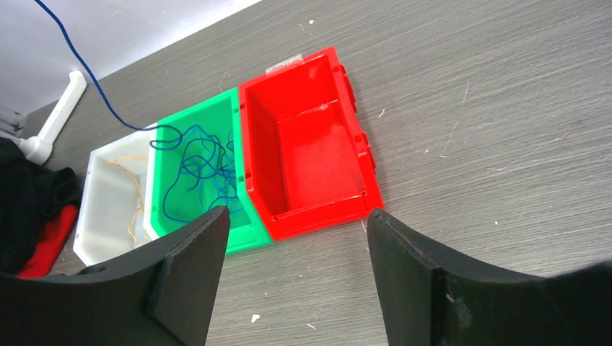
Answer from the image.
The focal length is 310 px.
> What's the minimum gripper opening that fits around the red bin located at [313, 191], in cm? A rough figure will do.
12 centimeters.
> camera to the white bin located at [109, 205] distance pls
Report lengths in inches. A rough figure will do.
17 inches.
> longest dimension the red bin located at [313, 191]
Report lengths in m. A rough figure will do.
0.18 meters.
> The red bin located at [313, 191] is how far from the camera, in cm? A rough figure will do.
37 centimeters.
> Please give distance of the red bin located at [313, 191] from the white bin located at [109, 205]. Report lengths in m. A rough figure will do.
0.28 meters.
